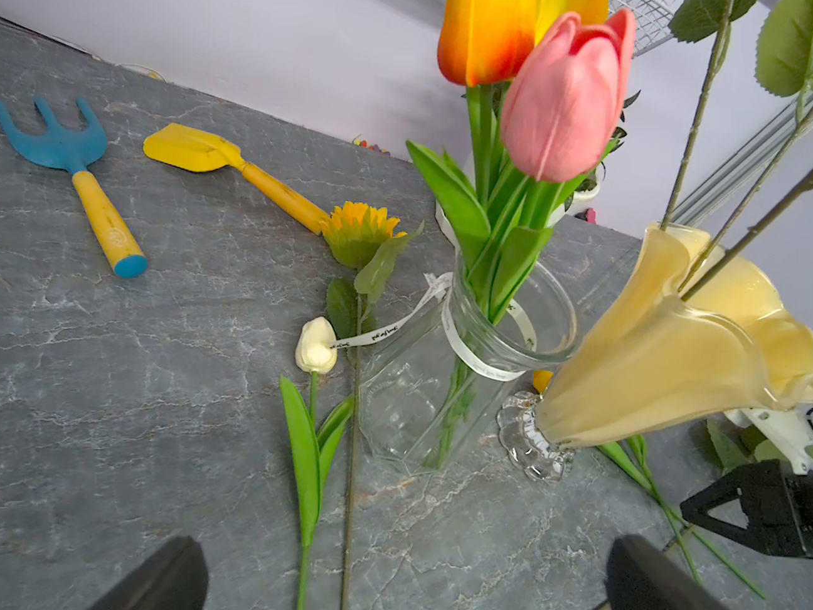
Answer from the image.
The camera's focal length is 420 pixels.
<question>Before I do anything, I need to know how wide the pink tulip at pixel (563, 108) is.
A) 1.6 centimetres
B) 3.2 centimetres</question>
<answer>B</answer>
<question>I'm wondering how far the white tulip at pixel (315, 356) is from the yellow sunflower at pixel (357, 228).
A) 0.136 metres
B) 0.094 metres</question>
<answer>A</answer>
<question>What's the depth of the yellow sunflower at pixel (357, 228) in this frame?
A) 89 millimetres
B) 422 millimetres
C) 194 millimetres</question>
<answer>B</answer>
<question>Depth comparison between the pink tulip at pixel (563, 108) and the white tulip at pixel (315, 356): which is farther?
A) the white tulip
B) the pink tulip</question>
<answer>A</answer>
